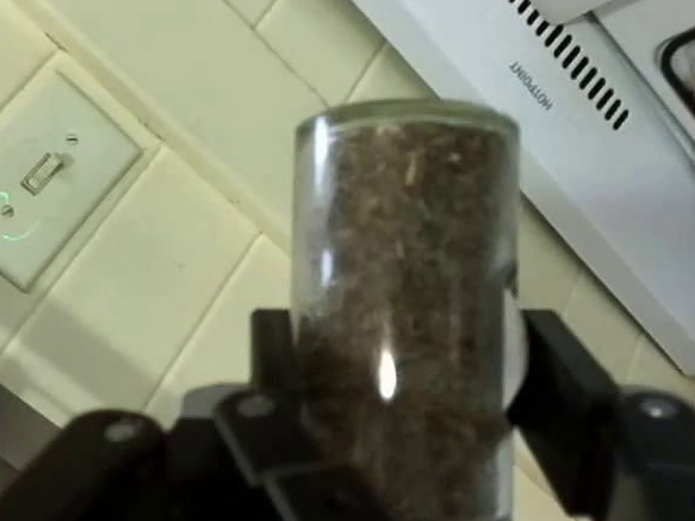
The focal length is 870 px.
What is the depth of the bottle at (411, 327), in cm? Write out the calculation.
Actual size ≈ 4.0 cm
Endpoints: (292, 327), (520, 327)
Size in the image = 520 - 292 = 228 px
Distance from the camera = focal length · actual size / size in the image = 870 · 4.0 / 228 = 15.3 cm
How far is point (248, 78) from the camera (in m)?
0.567
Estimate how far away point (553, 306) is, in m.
0.690
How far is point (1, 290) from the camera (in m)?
0.472
